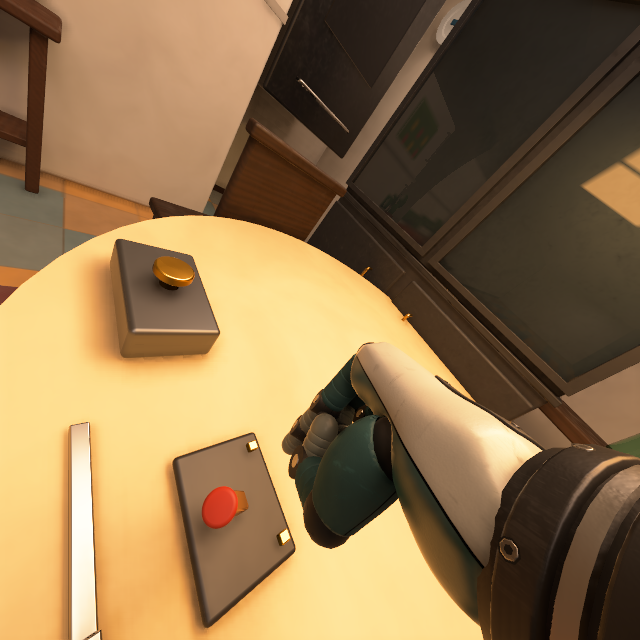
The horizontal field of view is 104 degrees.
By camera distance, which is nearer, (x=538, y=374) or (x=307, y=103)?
(x=538, y=374)

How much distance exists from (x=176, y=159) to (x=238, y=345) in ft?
6.213

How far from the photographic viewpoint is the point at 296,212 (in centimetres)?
105.7

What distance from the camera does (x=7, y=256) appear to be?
3.431 ft

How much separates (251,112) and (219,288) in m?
2.855

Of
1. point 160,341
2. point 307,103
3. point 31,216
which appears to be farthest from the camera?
point 307,103

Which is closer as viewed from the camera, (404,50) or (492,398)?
(492,398)

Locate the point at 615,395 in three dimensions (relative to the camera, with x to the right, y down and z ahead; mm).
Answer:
(1768, 452, 1488)

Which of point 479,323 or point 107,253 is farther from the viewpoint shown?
point 479,323

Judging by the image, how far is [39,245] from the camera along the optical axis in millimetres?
1163

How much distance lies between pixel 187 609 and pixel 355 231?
1.599 meters

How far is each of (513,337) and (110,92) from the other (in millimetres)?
2358

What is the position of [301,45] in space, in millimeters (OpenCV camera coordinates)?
(-117, -1743, 1579)

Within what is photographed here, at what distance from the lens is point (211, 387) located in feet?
1.265

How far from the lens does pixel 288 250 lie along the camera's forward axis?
96.5cm

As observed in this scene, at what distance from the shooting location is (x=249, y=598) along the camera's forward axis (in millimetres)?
254

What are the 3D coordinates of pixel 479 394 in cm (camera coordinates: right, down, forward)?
(69.3, 32.4, 108.1)

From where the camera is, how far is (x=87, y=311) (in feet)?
1.149

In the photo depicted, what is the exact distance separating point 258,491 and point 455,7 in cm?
366.4

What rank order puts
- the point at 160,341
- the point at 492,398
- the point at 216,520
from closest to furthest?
the point at 216,520, the point at 160,341, the point at 492,398

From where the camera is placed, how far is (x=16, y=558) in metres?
0.192

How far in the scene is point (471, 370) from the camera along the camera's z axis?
110.6cm

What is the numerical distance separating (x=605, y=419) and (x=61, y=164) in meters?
3.605
